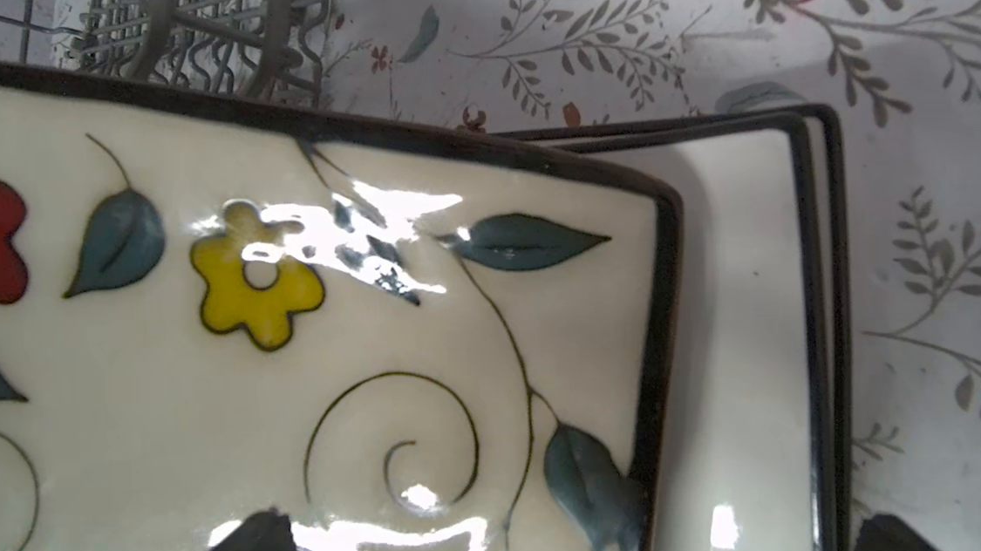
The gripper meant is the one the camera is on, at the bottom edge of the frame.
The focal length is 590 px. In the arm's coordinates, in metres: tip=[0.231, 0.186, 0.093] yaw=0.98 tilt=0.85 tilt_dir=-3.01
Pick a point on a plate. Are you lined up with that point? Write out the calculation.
Plate: pixel (242, 307)
Where the gripper would land if lowered straight down: (695, 477)
Offset right in the picture: about -0.092 m
Offset up in the picture: about 0.036 m
Picture right, in the arm's axes = (cos(yaw), sin(yaw)) = (cos(0.98), sin(0.98)) = (0.557, 0.830)
Picture up, in the arm's axes = (-sin(yaw), cos(yaw)) = (-0.830, 0.557)
Move = offset right * picture right + offset up * picture up = -0.092 * (0.557, 0.830) + 0.036 * (-0.830, 0.557) = (-0.081, -0.056) m
Goal = tip + move = (0.231, 0.186) + (-0.081, -0.056) = (0.150, 0.130) m
Length of the move = sqrt((-0.081)^2 + (-0.056)^2) = 0.098 m
Lined up (within 0.02 m)? 0.098 >= 0.02, so no
